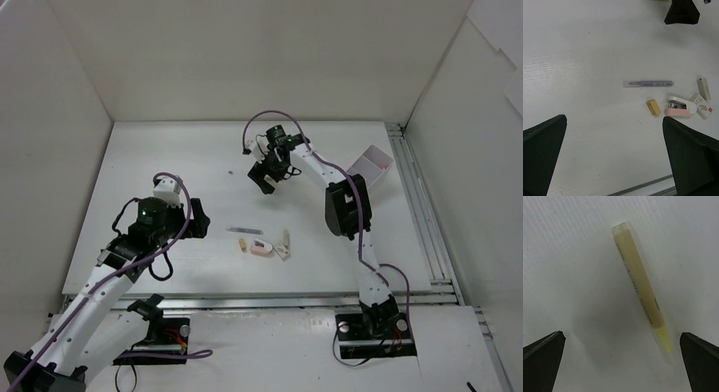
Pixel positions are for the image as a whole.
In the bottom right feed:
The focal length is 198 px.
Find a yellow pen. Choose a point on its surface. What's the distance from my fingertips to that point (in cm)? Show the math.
Where the fingertips would meet: pixel (621, 335), depth ≈ 14.9 cm
Yellow pen: pixel (640, 283), depth ≈ 14.7 cm
Forward = object depth − fingertip depth = 14.7 − 14.9 = -0.2 cm
Right of the fingertips ≈ 1.4 cm
Down from the fingertips ≈ -3.9 cm
Distance = √(forward² + right² + down²) = √((-0.2)² + 1.4² + (-3.9)²) = 4.1 cm
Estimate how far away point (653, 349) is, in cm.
17.2
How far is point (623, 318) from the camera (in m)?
0.161
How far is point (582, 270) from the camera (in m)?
0.146
